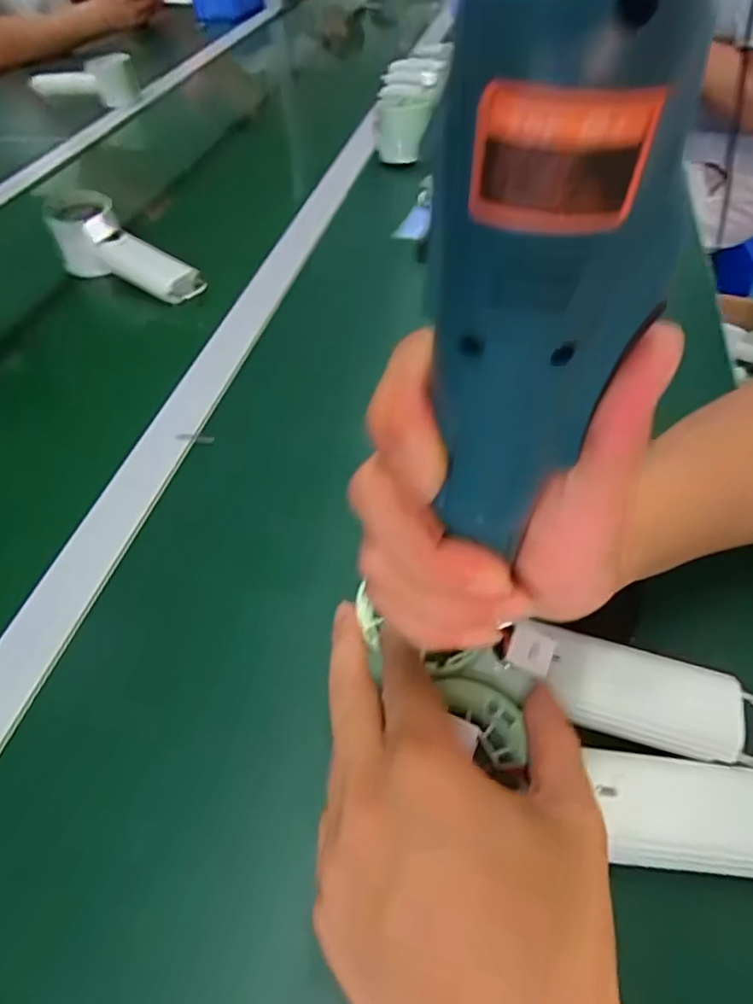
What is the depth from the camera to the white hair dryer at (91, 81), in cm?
92.9
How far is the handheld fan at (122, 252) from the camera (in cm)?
57.8
